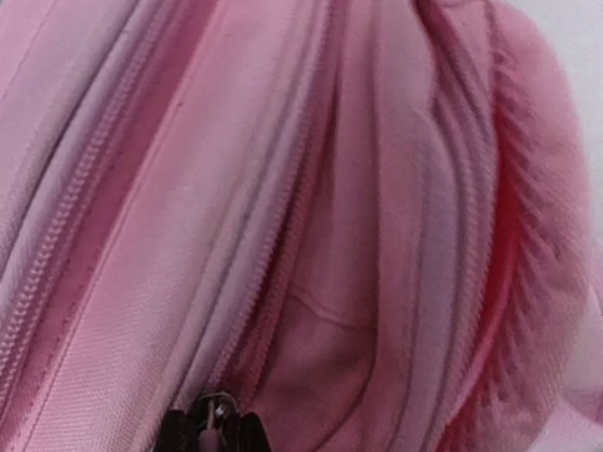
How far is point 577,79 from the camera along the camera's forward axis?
0.15 meters

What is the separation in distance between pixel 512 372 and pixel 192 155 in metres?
0.07

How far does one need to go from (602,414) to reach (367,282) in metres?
0.08

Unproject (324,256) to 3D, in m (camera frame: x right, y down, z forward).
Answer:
(0.005, 0.006, 0.101)

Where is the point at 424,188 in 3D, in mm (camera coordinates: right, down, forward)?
(23, -7, 93)

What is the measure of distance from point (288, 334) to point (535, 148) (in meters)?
0.06

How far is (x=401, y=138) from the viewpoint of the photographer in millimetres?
96

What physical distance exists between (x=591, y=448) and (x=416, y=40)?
0.12 metres

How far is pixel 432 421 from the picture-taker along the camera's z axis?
0.09 meters

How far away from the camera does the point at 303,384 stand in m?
0.10

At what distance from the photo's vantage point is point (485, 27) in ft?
0.32

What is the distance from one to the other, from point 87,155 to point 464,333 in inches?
3.19

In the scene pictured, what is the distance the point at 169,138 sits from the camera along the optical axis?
0.10m

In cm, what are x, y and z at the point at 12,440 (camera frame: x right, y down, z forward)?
(-5.9, 4.7, 8.9)

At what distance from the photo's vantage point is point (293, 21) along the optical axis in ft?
0.33

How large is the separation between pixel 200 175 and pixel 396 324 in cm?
4.7

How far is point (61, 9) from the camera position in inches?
4.07

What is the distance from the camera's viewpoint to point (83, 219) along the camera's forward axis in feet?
0.31
